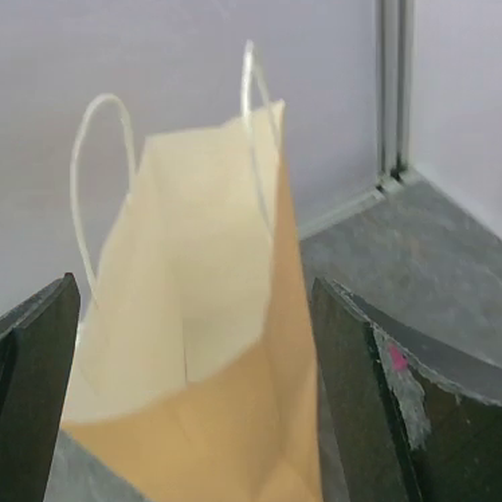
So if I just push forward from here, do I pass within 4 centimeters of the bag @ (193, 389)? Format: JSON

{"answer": false}

